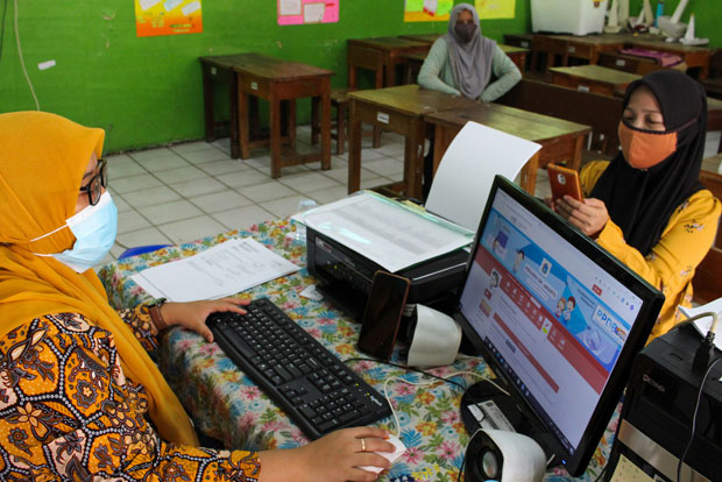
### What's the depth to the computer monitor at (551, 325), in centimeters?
around 139.3 centimeters

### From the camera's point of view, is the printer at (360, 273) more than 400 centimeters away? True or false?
false

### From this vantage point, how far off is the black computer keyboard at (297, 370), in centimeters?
around 160.2 centimeters

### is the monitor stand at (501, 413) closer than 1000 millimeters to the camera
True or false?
false

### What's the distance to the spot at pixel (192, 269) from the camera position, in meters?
around 1.997 meters

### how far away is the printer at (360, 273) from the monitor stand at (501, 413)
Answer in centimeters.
around 37.9 centimeters

